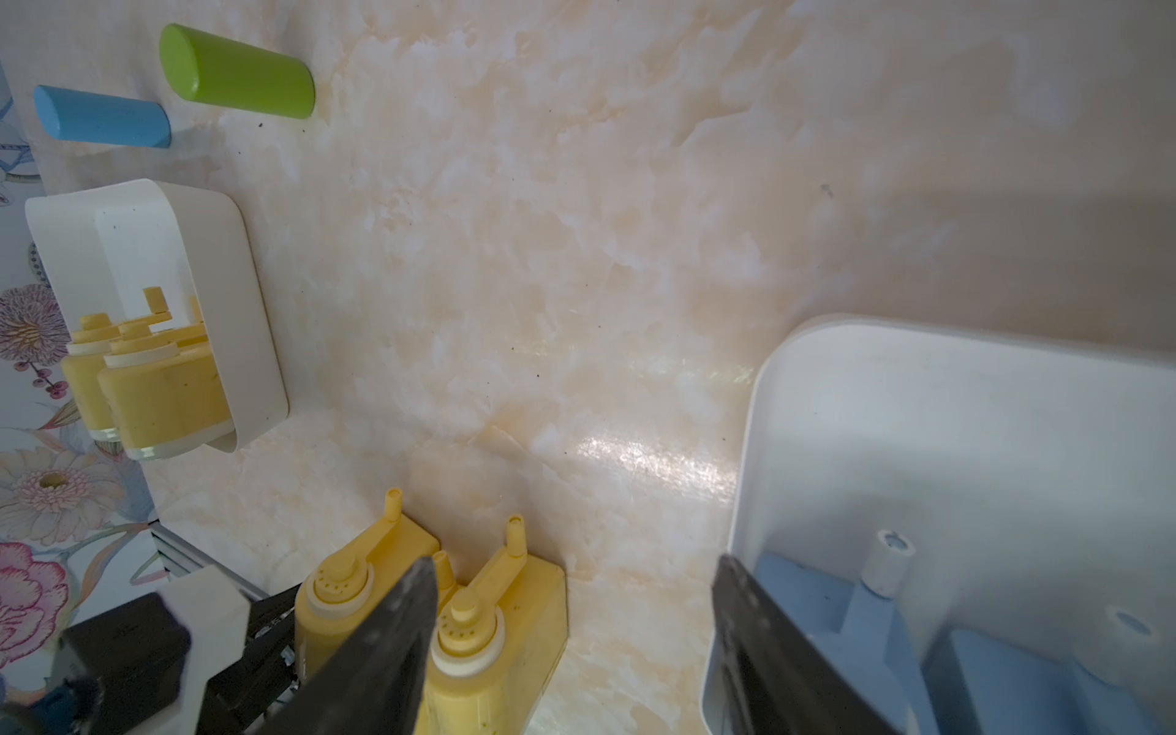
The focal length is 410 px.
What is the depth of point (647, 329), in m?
0.187
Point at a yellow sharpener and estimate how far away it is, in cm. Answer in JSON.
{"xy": [345, 588], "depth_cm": 22.5}
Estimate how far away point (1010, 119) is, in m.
0.121
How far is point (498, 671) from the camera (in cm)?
19.1
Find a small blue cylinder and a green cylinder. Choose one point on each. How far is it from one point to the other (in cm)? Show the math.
Small blue cylinder: at (92, 118), depth ≈ 27.1 cm
Green cylinder: at (222, 72), depth ≈ 19.6 cm
Gap in the image plane ≈ 15.2 cm
Depth gap = 27.1 - 19.6 = 7.5 cm
Distance = √(gap in the image plane² + depth gap²) = √(15.2² + 7.5²) = 16.9 cm
